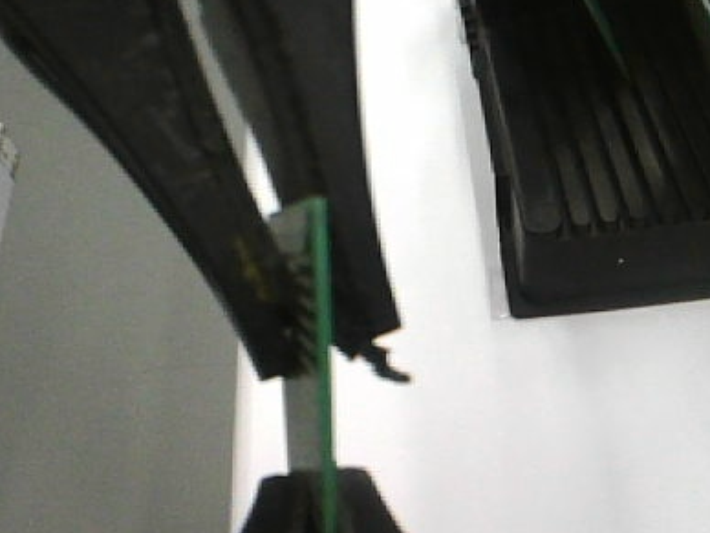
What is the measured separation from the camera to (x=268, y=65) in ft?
0.382

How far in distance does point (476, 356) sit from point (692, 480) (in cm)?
8.2

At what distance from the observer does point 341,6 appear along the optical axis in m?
0.114

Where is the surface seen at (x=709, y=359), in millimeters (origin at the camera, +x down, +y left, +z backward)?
(32, -121, -317)

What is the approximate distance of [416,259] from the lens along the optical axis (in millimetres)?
366

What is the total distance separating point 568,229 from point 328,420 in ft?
0.754

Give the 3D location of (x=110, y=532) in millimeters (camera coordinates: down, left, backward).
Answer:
(339, 312, -1131)

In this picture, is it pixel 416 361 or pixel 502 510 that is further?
pixel 416 361

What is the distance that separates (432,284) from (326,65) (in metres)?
0.246

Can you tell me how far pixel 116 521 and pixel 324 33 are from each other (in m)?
1.126

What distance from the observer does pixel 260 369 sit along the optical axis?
0.119 metres

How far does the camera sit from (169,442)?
1.205 meters

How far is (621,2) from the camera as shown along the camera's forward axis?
15.81 inches

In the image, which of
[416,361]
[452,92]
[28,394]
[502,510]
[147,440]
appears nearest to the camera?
[502,510]

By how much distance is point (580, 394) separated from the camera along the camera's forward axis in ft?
1.038

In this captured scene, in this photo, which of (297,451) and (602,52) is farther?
(602,52)

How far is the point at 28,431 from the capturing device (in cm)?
124.9

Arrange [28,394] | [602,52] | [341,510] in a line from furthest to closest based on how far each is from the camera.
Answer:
[28,394] → [602,52] → [341,510]

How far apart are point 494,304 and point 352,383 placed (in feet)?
0.204

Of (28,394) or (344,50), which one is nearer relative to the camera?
(344,50)

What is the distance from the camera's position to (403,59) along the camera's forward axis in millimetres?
446

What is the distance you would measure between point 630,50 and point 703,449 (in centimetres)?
16.7

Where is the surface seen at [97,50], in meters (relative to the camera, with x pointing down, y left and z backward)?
(-0.026, 0.031, -0.107)
